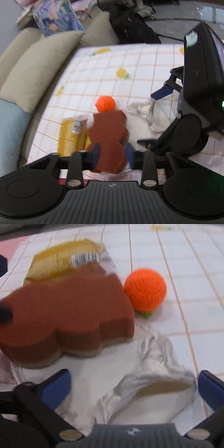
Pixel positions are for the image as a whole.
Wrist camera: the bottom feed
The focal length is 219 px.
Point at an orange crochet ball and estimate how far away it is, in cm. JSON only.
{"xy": [145, 290], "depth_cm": 20.0}
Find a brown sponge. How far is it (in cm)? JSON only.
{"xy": [68, 316], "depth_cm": 14.3}
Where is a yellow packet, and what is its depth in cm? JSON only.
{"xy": [63, 261], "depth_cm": 23.3}
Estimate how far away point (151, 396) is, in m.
0.136
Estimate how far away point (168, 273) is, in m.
0.279
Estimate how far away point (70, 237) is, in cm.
37.8
